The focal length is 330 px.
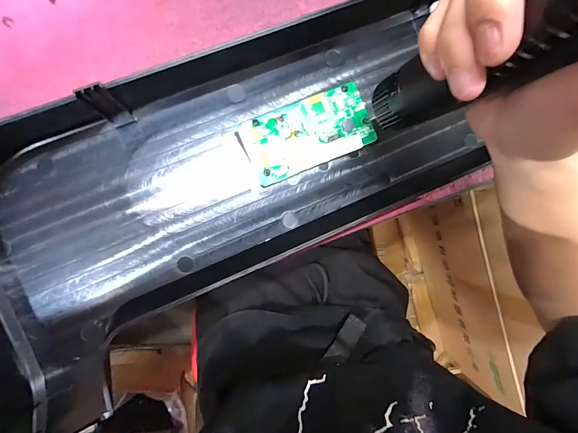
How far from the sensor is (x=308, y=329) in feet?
1.347

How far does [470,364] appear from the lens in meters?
0.722

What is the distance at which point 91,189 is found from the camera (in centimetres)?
23.3

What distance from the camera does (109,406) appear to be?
0.714 feet

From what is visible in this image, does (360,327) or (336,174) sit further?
(360,327)

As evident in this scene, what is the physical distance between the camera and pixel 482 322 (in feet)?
2.056

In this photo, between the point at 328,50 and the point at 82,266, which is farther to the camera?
the point at 328,50

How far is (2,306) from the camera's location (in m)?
0.223

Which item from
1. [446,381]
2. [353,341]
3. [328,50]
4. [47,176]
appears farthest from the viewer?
[353,341]

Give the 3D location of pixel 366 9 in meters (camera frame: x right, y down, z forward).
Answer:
(0.058, -0.154, 0.245)

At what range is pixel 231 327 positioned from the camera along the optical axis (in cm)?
41.0

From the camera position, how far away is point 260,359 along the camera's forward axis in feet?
1.288

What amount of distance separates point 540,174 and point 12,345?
0.333m

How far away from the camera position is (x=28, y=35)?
232 mm

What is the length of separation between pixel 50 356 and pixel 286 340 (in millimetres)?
243

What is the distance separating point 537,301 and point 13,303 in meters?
0.401

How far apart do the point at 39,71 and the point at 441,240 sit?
691mm

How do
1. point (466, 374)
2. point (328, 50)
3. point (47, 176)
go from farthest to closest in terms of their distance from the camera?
point (466, 374) > point (328, 50) > point (47, 176)

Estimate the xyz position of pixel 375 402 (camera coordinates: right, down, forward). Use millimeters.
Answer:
(87, 185, 327)

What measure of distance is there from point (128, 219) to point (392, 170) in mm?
199

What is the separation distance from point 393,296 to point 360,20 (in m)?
0.354

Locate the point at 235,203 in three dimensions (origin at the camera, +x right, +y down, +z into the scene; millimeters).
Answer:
(-39, -10, 244)

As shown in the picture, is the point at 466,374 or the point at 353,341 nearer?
the point at 353,341
